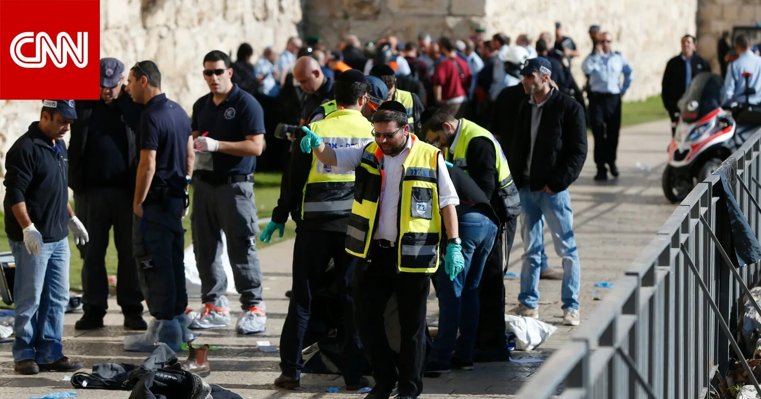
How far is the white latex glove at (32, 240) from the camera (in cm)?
1325.8
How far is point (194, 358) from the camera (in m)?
13.687
